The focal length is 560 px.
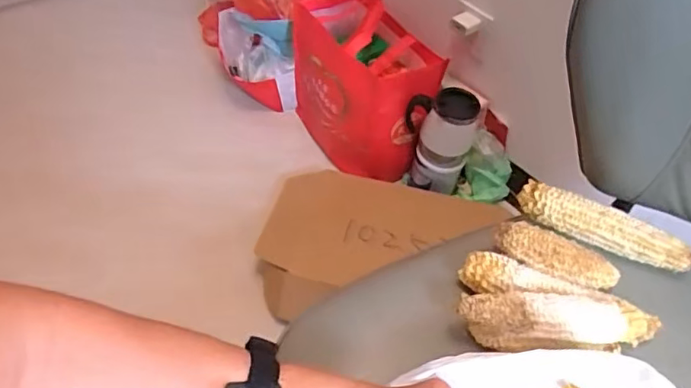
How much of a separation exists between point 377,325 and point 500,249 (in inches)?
5.26

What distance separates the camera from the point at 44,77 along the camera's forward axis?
1.570 metres

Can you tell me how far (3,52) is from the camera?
60.98 inches

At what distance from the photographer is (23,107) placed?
1.484m

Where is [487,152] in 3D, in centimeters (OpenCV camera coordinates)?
(28.8, -8.4, 112.5)

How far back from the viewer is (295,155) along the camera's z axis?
4.045ft

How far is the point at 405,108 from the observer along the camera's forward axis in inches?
41.55

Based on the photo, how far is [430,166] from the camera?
1.094m

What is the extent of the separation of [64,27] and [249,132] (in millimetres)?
751

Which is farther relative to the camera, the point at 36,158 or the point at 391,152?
the point at 36,158

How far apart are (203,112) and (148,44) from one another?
380 millimetres

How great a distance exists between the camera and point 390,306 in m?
0.502

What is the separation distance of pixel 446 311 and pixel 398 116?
2.050 feet

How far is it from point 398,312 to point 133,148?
1130 millimetres

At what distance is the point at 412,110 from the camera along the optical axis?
3.430 ft

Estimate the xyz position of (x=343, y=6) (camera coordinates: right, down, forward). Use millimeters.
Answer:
(-3, -392, 1160)

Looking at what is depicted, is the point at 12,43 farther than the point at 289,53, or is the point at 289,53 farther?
the point at 12,43

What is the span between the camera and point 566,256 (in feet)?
1.592

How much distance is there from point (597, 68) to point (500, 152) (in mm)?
615

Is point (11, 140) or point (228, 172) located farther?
point (11, 140)

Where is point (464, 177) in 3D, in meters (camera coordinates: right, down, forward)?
(0.247, -0.033, 1.150)

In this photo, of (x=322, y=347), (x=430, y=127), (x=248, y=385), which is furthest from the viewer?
(x=430, y=127)

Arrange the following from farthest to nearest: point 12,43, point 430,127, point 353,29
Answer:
point 12,43 > point 353,29 > point 430,127
